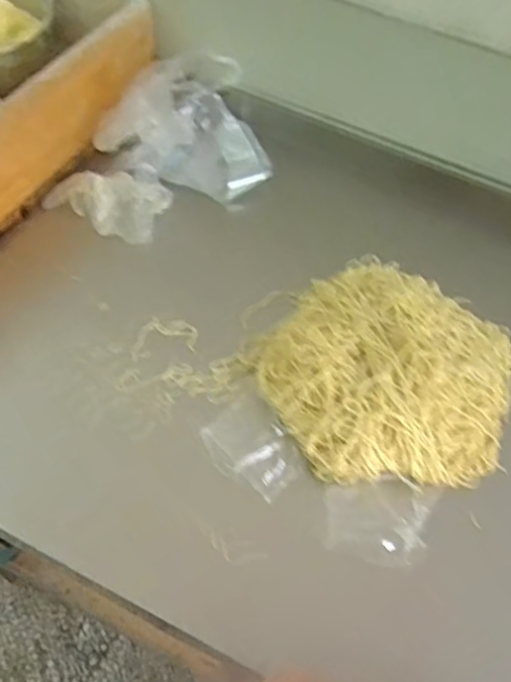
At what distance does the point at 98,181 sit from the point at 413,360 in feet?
1.87

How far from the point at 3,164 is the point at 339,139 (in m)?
0.52

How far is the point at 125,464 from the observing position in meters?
0.74

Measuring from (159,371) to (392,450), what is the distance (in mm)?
330

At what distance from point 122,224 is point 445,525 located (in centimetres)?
65.2

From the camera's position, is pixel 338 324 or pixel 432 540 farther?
pixel 338 324

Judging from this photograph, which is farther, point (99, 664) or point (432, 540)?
point (99, 664)

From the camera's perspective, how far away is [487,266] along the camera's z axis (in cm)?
111.1

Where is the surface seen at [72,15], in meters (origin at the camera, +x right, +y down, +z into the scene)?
(-0.295, -0.519, 1.134)

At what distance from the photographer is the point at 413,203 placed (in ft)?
3.54

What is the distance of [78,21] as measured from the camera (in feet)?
3.74

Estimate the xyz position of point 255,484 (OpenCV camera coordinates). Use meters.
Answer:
(0.002, 0.179, 0.725)

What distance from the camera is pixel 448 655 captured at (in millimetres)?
631

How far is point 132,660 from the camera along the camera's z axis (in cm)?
127.4

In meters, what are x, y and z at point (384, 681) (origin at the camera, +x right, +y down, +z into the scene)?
(0.149, 0.390, 0.627)

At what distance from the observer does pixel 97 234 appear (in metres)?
0.96

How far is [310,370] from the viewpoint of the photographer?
75.9 cm

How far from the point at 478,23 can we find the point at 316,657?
1.20m

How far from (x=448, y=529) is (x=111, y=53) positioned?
2.869 feet

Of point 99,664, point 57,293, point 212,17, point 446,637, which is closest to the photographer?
point 446,637

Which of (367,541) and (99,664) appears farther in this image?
(99,664)

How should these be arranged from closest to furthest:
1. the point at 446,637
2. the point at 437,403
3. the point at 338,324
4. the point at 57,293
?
the point at 446,637
the point at 437,403
the point at 338,324
the point at 57,293

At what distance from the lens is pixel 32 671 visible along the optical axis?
1257 mm
